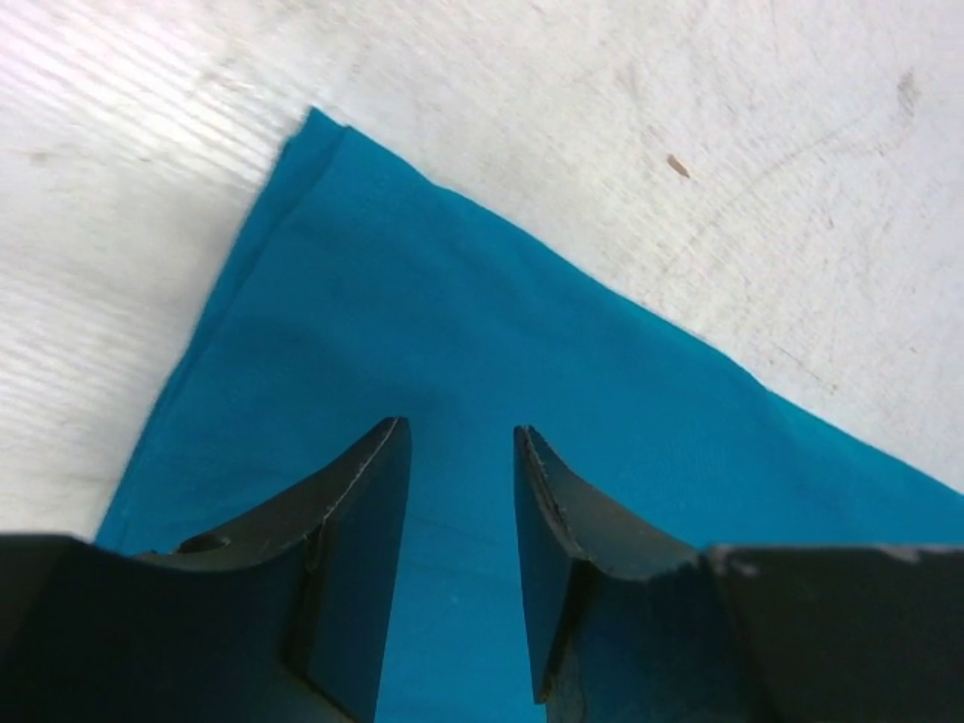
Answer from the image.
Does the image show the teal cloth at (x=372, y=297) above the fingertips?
Yes.
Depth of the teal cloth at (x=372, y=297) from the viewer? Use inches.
I'd estimate 7.2 inches.
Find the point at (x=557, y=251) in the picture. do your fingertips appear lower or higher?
The fingertips are lower in the picture.
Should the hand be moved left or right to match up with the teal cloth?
Going by the photo, left.
